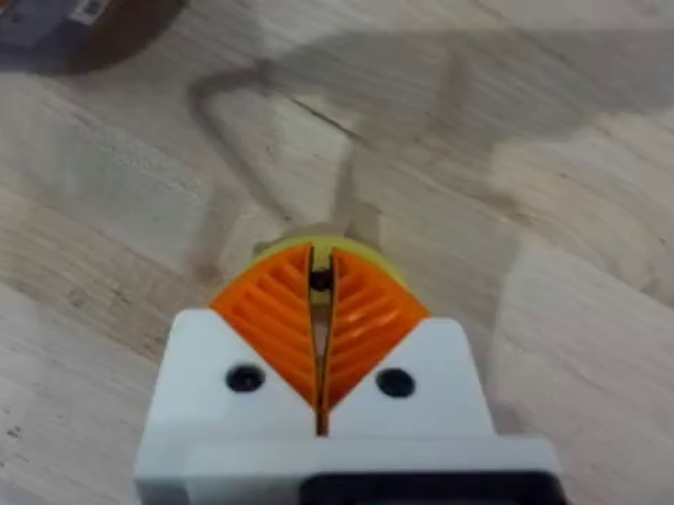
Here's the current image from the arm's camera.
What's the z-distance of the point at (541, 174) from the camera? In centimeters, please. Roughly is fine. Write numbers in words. twenty-two centimetres
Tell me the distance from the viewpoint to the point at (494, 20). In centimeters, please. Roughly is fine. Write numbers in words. twenty-one centimetres
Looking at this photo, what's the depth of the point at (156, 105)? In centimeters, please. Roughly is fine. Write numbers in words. twenty-one centimetres
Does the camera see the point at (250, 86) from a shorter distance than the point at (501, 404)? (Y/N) Y
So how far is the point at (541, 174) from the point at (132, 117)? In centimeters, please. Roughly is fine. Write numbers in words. eighteen centimetres
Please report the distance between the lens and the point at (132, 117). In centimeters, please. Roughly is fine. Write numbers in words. twenty-two centimetres
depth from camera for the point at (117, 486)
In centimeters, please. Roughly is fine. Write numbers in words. twenty-six centimetres
